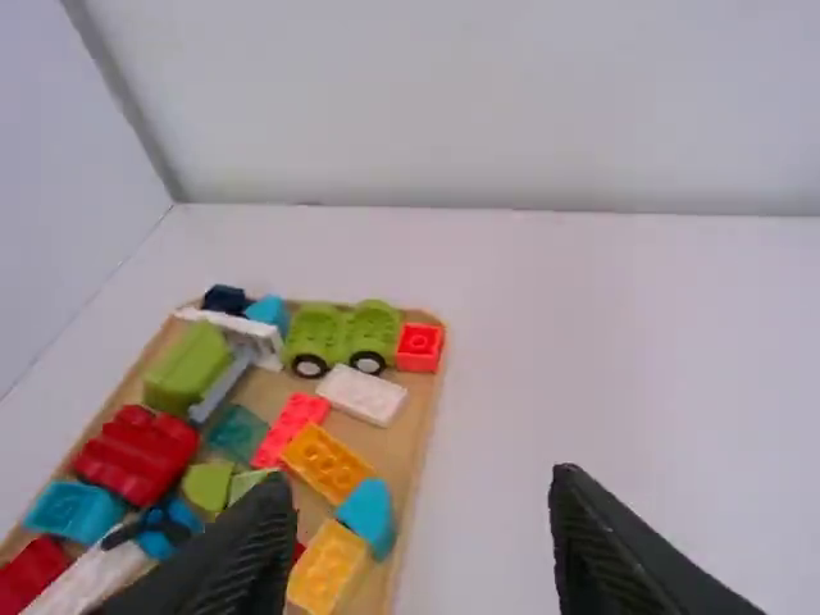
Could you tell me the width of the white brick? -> 3.3 centimeters
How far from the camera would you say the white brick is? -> 37.8 centimeters
